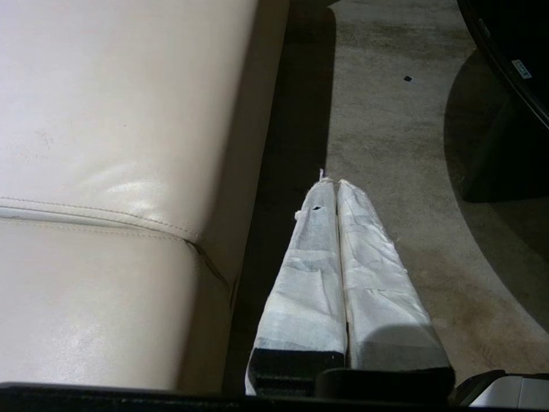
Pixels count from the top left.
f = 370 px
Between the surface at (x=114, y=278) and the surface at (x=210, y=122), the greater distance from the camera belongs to the surface at (x=210, y=122).
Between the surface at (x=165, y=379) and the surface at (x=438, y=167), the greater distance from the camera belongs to the surface at (x=438, y=167).
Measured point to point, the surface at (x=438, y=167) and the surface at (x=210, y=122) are 62 cm apart.
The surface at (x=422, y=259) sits 72 cm from the camera.
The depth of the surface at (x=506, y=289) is 69 cm.
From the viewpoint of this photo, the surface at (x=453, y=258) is 72 cm away.
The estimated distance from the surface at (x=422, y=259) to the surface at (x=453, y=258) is 6 cm.
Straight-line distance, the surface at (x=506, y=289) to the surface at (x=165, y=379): 68 cm.
